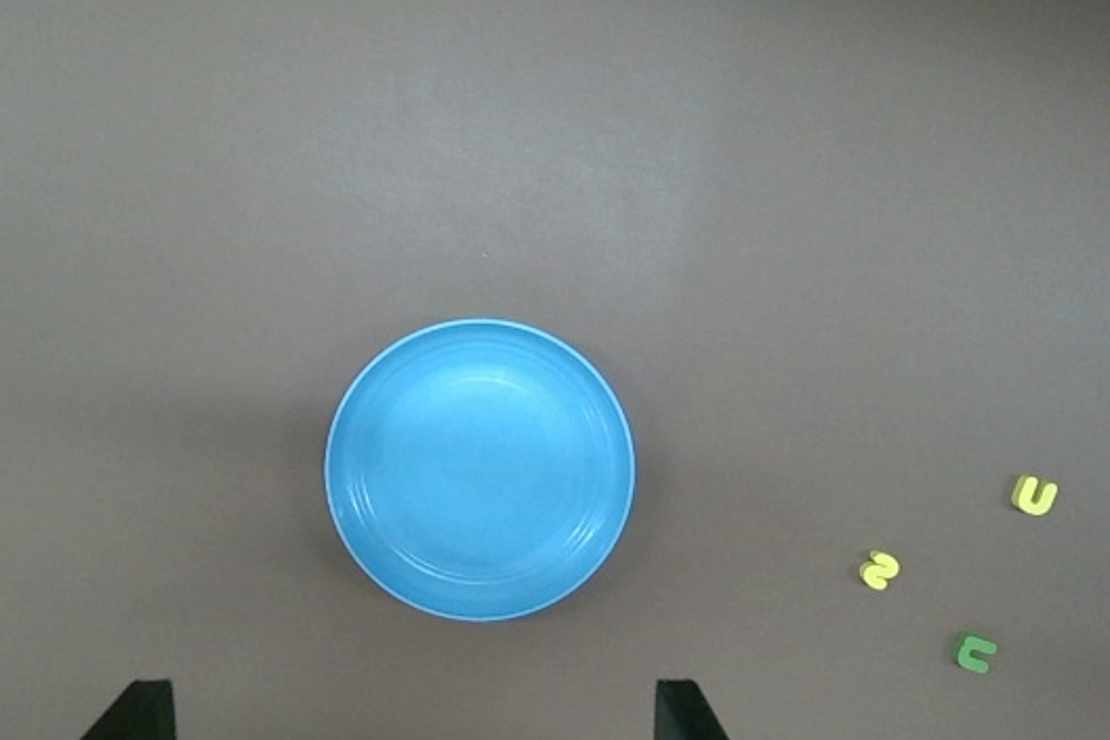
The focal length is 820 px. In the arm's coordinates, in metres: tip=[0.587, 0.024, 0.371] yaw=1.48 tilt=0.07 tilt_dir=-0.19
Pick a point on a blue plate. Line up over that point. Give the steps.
Blue plate: pixel (478, 444)
Spot straight below the gripper: (457, 396)
Offset right in the picture ~ 0.014 m
Offset up in the picture ~ -0.032 m
Picture right, in the arm's axes = (cos(yaw), sin(yaw)) = (cos(1.48), sin(1.48)) = (0.091, 0.996)
Picture up, in the arm's axes = (-sin(yaw), cos(yaw)) = (-0.996, 0.091)
Move = offset right * picture right + offset up * picture up = 0.014 * (0.091, 0.996) + (-0.032) * (-0.996, 0.091) = (0.033, 0.011) m
Target = tip + move = (0.587, 0.024) + (0.033, 0.011) = (0.620, 0.035) m
Distance to move = sqrt(0.033**2 + 0.011**2) = 0.035 m
Lined up before moving (within 0.02 m)? 0.035 >= 0.02, so no
